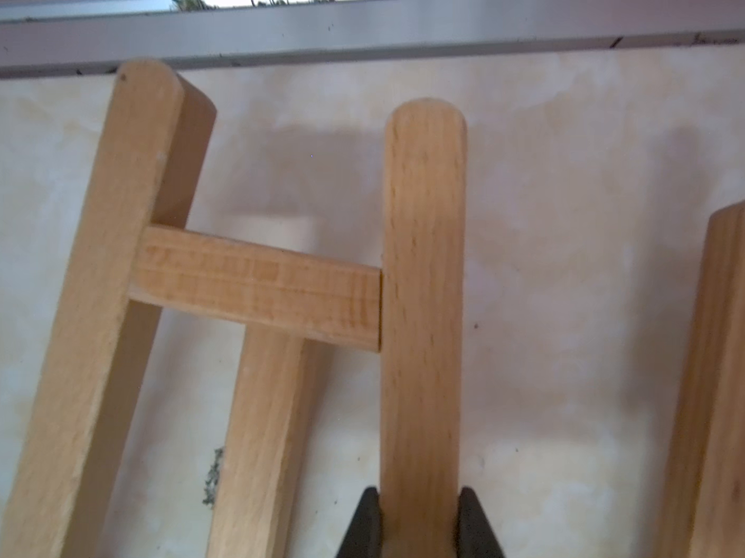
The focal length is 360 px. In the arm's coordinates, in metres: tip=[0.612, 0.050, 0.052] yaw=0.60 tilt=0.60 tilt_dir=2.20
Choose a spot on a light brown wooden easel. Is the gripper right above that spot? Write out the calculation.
Light brown wooden easel: pixel (142, 267)
Where the gripper would land: (406, 513)
Gap right in the picture ≈ -0.069 m
Gap up in the picture ≈ 0.060 m
Picture right, in the arm's axes = (cos(yaw), sin(yaw)) = (cos(0.60), sin(0.60)) = (0.825, 0.565)
Picture up, in the arm's axes = (-sin(yaw), cos(yaw)) = (-0.565, 0.825)
Move = gap right · picture right + gap up · picture up = -0.069 · (0.825, 0.565) + 0.060 · (-0.565, 0.825) = (-0.091, 0.011) m
Target = tip + move = (0.612, 0.050) + (-0.091, 0.011) = (0.521, 0.061) m
Length of the move = √((-0.091)² + 0.011²) = 0.092 m
Lined up (within 0.02 m)? 0.092 ≥ 0.02, so no
